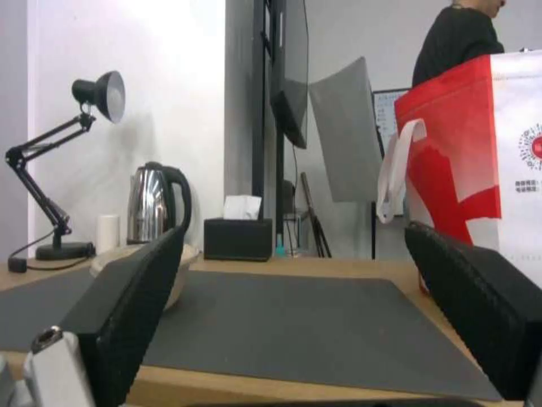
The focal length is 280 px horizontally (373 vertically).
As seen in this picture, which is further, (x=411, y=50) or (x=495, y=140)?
(x=411, y=50)

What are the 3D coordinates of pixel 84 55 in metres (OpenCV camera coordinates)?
(-0.740, -0.439, 1.051)

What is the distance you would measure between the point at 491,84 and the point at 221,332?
431mm

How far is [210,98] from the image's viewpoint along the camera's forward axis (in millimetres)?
964

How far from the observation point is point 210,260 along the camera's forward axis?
2.785 feet

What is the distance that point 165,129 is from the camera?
1.00 metres

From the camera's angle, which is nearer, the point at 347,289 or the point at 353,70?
the point at 347,289

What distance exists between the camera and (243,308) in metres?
0.47

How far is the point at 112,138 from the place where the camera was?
3.398 feet

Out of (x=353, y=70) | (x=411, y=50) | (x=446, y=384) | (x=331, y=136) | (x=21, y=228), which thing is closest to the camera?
(x=446, y=384)

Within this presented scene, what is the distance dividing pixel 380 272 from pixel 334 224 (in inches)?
88.29

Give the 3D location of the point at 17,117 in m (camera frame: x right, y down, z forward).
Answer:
(-1.001, -0.259, 1.052)

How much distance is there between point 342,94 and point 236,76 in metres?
0.87

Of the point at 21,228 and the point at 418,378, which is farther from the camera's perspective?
the point at 21,228

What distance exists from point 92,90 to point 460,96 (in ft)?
3.01

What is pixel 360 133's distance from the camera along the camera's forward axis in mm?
1667

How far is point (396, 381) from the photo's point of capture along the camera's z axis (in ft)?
0.95

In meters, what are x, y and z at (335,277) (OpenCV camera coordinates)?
(0.150, 0.131, 0.678)

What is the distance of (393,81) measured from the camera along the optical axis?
2.83 m

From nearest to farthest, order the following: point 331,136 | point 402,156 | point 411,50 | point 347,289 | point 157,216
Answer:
point 402,156, point 347,289, point 157,216, point 331,136, point 411,50

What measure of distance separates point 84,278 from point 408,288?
2.386 ft

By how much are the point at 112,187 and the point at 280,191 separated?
2.665 ft

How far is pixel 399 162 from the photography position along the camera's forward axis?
1.368 ft
